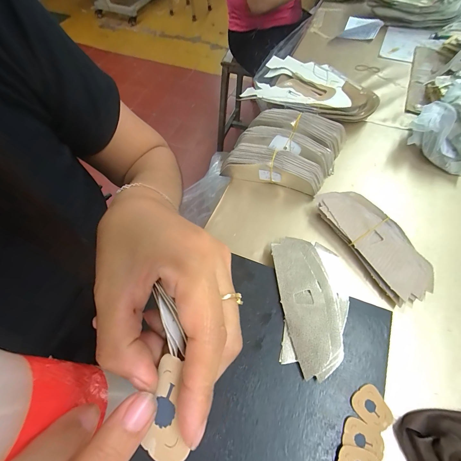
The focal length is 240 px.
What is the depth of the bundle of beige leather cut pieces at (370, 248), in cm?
36.0
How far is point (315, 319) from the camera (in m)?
0.298
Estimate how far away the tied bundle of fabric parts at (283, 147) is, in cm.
43.7
